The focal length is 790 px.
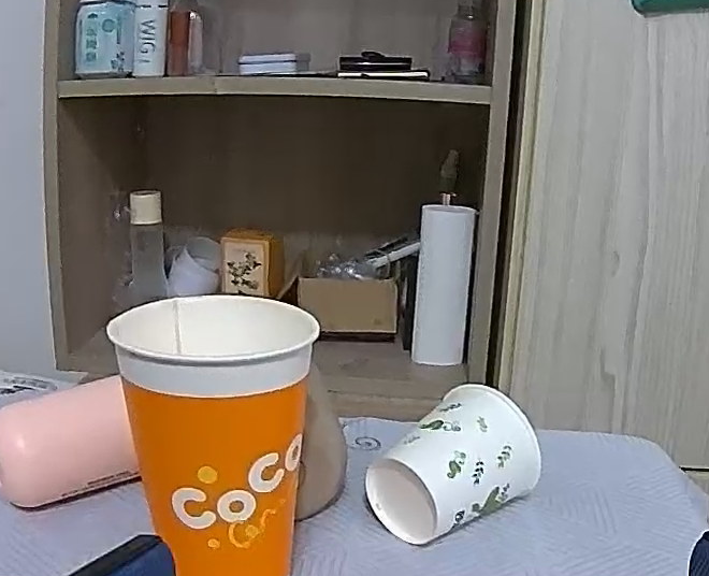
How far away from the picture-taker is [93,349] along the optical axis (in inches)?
36.23

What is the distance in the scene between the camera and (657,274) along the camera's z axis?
28.46 inches

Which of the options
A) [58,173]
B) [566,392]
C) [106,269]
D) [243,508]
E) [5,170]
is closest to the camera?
[243,508]

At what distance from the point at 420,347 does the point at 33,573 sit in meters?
0.597

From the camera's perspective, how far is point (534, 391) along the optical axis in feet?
2.518

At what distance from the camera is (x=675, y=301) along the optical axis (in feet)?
2.385

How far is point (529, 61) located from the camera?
0.701m

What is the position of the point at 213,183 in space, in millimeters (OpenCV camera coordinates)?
(-196, -146, 1096)

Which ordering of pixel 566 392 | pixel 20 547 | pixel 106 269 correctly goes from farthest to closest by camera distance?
pixel 106 269 > pixel 566 392 > pixel 20 547

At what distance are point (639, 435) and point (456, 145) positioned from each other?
0.460m

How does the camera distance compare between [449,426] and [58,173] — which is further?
[58,173]

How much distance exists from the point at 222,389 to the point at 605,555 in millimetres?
237

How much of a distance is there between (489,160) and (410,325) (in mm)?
247

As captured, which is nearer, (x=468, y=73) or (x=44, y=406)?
(x=44, y=406)

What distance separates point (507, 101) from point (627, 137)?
12.5cm

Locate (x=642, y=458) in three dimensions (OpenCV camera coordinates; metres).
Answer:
(0.198, 0.116, 0.519)

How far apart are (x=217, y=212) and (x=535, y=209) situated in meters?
0.522

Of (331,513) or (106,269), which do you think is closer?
(331,513)

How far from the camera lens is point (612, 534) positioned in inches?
16.64

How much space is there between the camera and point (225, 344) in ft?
1.202

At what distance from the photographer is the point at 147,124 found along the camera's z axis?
107.2cm

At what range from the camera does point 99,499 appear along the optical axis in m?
0.439

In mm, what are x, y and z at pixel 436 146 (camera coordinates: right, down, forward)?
(107, -188, 1052)
